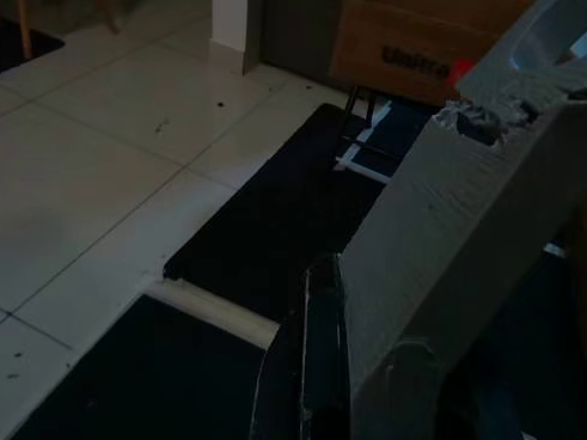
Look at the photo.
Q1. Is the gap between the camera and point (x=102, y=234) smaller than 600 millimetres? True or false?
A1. False

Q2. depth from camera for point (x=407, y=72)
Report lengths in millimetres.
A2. 897 millimetres

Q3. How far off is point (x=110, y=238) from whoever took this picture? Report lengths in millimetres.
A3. 1126 millimetres

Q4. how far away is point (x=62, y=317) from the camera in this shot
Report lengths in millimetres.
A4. 991 millimetres

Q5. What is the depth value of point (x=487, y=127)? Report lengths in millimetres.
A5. 66 millimetres

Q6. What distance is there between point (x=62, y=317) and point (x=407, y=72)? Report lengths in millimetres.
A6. 823 millimetres

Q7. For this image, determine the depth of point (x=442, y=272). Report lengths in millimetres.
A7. 60 millimetres

